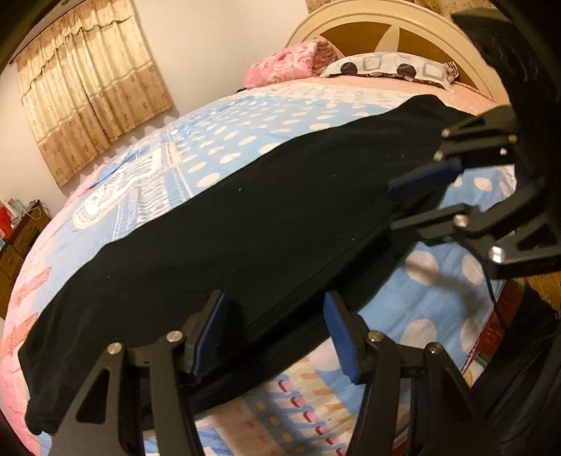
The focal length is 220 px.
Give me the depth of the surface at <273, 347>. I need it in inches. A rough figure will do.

About 4 in.

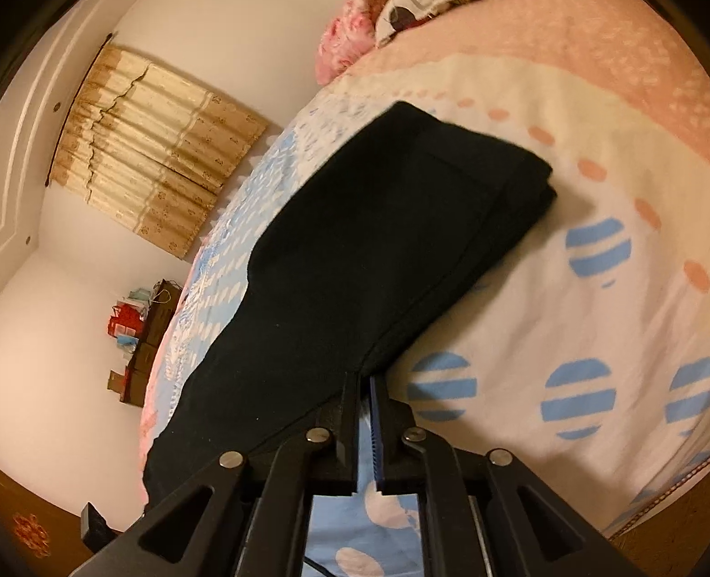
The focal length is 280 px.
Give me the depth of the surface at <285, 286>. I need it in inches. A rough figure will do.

About 7 in.

